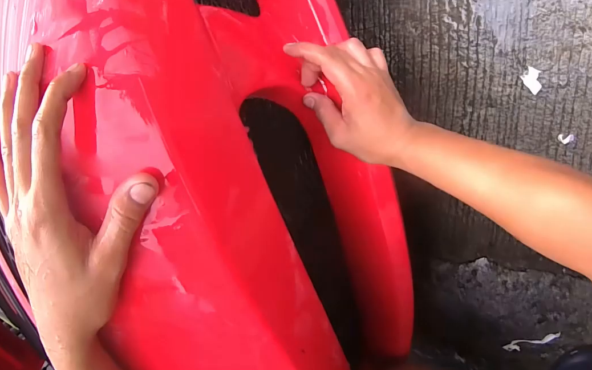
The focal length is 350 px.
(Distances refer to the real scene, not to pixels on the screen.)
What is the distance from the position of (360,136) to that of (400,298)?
0.272 metres

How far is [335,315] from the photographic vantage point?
0.510 metres

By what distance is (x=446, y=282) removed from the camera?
2.097ft

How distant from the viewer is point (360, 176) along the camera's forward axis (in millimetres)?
419

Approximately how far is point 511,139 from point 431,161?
27.6 cm

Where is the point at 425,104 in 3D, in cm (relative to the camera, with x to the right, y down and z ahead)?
(21.4, -13.6, 55.2)

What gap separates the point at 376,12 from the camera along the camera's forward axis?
1.746 feet

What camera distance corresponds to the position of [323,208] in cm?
45.2

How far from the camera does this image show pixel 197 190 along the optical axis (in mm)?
224

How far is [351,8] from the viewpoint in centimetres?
55.8

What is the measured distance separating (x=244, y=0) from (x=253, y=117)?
0.463ft

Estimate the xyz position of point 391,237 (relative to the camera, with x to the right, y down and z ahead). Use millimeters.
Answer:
(120, 68, 435)

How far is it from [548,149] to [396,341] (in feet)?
1.311

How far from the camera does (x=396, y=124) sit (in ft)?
1.060

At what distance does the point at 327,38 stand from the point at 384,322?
411 millimetres

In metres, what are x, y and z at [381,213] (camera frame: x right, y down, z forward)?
(0.105, 0.036, 0.424)

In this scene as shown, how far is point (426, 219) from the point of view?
2.107ft
